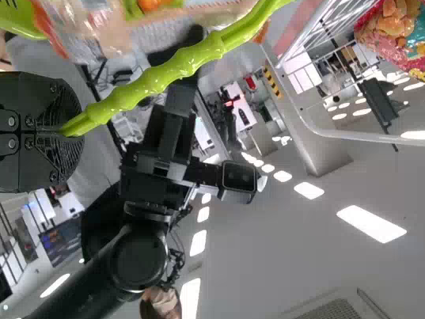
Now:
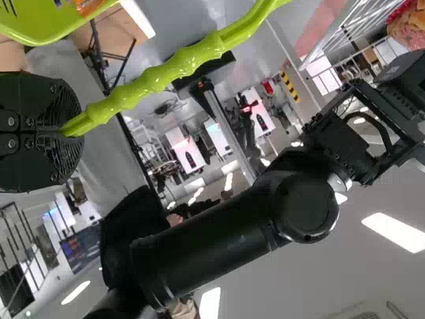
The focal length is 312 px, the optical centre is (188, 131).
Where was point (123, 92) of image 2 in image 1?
moved
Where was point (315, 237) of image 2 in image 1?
moved
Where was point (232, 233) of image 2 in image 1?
moved
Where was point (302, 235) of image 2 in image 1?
moved
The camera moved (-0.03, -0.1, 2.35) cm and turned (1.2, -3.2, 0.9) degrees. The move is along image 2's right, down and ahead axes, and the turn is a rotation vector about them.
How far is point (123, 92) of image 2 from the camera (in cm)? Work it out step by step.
Same point in image 1: it moved, so can't triangulate
Depth ≈ 18.7 cm
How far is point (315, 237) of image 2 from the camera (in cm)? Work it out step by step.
Same point in image 1: it moved, so can't triangulate
Depth ≈ 31.6 cm
